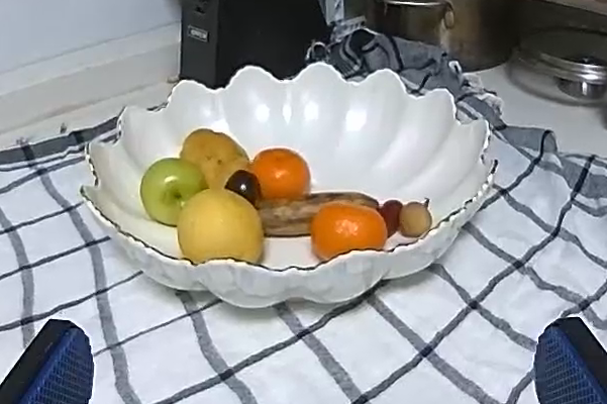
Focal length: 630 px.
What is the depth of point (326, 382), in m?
0.326
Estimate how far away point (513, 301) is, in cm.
37.2
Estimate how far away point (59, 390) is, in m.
0.096
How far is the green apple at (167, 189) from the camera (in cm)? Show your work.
Physical size ≈ 4.6 cm
Endpoints: (148, 212), (190, 163)
Size in the image = √((190 − 148)² + (212 − 163)²) = 65 px
Depth = focal length × physical size / size in the image = 630 × 4.6 / 65 = 44.6 cm
